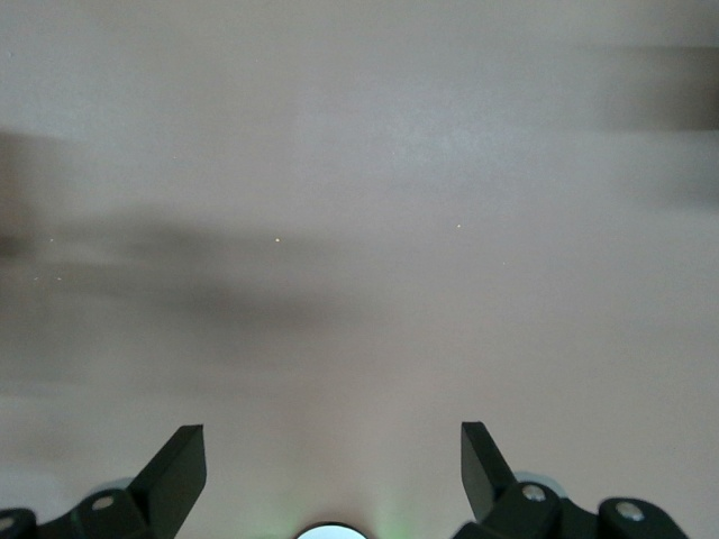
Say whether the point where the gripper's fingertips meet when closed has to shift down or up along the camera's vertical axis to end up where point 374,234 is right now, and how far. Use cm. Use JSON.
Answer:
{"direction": "up", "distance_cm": 11.1}

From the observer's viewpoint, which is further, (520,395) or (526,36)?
(520,395)

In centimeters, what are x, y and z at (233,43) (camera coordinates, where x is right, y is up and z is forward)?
(-16.3, 28.9, 54.5)

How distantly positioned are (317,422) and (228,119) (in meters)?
0.451

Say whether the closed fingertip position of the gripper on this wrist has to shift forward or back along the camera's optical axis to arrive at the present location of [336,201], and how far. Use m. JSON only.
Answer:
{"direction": "forward", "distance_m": 0.423}

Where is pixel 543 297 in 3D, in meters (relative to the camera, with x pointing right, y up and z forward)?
(0.256, -0.036, 0.613)

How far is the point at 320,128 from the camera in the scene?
22.33 inches

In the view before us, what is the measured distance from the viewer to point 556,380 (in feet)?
2.098

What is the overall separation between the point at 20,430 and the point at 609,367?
898 mm

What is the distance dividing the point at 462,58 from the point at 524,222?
228 millimetres

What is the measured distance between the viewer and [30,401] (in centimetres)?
65.5

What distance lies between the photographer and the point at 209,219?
59.4cm

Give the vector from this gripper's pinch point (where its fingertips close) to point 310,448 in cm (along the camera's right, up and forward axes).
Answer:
(-6.9, -21.4, 50.4)

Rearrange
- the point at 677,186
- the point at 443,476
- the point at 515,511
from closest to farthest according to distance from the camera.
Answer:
the point at 515,511 < the point at 677,186 < the point at 443,476

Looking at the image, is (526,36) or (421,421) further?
(421,421)

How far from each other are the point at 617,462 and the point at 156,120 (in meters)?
0.835

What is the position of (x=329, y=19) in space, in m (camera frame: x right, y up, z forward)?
(-0.041, 0.314, 0.539)

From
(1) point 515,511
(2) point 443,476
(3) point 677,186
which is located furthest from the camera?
(2) point 443,476

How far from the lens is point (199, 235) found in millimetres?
598

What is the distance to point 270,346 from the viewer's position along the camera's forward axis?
0.632 m

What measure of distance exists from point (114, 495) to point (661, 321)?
710 mm

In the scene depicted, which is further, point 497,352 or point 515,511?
point 497,352

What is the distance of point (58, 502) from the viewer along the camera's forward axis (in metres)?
0.694

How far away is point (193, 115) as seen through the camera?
56.4 centimetres

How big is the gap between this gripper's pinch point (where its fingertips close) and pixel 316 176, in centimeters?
45.9

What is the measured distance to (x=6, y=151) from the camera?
0.575 metres

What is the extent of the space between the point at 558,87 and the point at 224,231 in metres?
0.480
